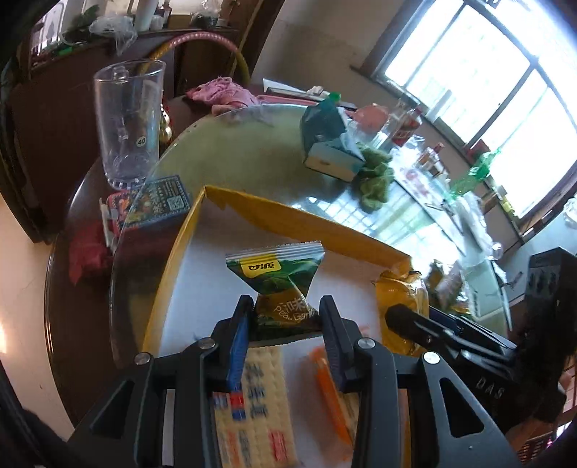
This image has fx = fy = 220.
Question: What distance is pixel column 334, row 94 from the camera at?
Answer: Roughly 506 mm.

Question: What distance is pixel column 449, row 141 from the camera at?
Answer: Roughly 1082 mm.

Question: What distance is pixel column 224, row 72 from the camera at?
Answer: Roughly 1058 mm.

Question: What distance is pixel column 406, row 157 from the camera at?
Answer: Roughly 580 mm.

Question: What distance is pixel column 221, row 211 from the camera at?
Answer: Roughly 166 mm.

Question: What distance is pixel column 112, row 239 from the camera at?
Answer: Roughly 152 mm.

